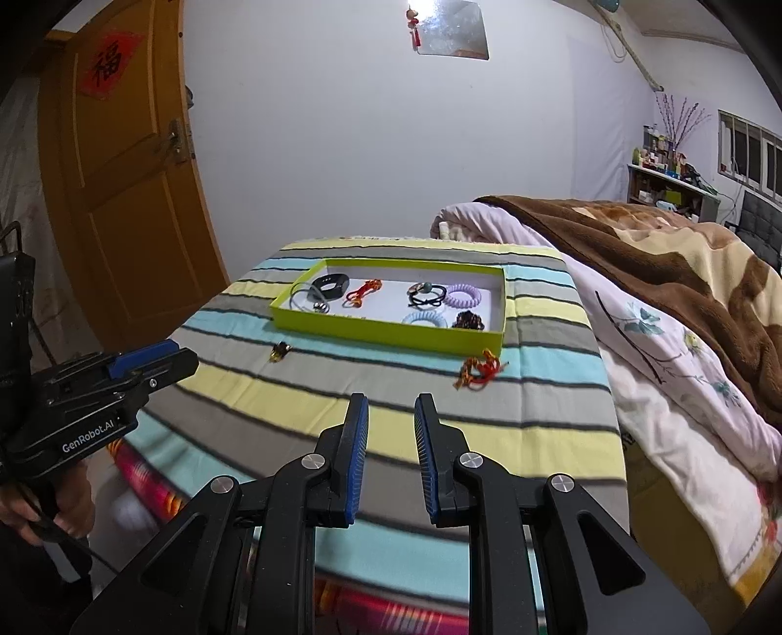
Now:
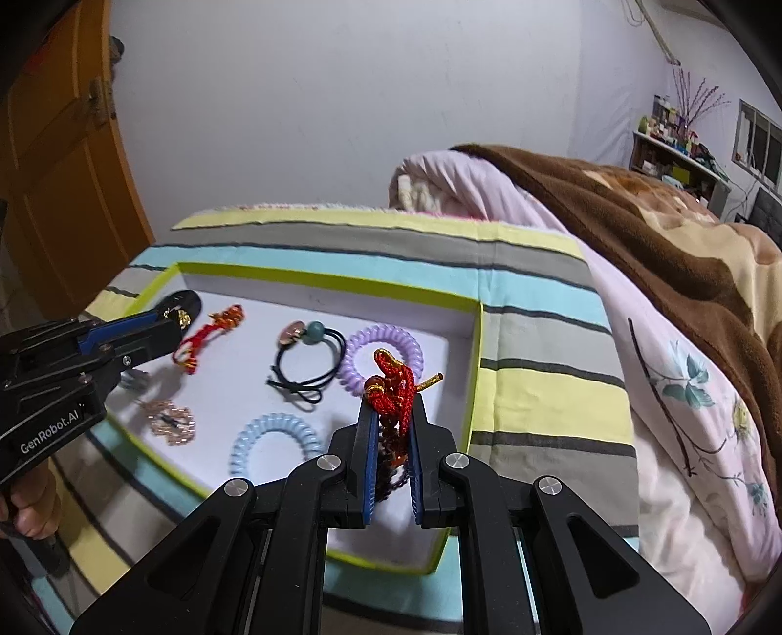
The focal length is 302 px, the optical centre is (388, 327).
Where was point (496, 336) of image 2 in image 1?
[512, 288]
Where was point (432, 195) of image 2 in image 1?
[465, 235]
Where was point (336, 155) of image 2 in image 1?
[378, 206]
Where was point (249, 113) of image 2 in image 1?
[303, 167]
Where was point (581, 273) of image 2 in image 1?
[560, 265]
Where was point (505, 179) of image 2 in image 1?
[514, 219]
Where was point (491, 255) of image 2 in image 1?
[507, 259]
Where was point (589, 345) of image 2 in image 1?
[562, 292]
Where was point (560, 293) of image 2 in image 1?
[545, 272]
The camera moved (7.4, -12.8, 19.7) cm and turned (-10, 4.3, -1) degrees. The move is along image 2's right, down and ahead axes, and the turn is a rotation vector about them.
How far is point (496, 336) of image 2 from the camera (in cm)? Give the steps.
In image 1: (512, 288)
Lens distortion: too large to triangulate
Depth ≈ 19.6 cm
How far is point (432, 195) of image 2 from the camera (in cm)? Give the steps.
In image 1: (465, 235)
Lens distortion: too large to triangulate
Depth ≈ 53.2 cm
